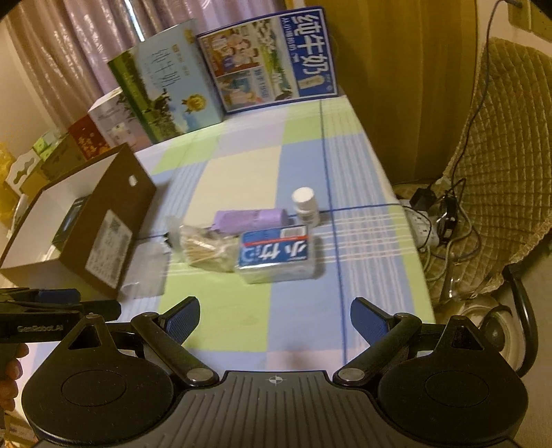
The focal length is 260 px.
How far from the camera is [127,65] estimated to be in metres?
0.411

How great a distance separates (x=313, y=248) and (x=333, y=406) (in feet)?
0.748

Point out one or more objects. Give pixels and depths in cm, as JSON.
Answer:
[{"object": "purple tube", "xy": [249, 219], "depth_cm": 32.1}, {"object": "blue-label tub", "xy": [276, 255], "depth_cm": 26.8}, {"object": "small white bottle", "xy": [305, 206], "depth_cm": 29.0}]

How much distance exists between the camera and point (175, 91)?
487mm

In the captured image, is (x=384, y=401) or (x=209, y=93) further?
(x=209, y=93)

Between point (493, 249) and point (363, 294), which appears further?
point (493, 249)

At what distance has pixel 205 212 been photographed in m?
0.381

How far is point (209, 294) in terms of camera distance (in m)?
0.291

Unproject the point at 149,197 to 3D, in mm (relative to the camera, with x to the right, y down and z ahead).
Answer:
(-234, -74, 433)

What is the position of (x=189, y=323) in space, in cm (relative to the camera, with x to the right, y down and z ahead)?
(-4.0, 4.0, 11.1)

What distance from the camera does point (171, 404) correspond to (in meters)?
0.045

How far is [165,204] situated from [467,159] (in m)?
0.798

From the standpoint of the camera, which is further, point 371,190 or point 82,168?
point 82,168

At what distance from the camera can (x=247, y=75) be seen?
500 millimetres

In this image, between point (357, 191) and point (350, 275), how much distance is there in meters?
0.129

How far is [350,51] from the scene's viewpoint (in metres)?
0.507

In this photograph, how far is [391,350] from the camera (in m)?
0.066

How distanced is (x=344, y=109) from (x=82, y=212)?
0.507 metres
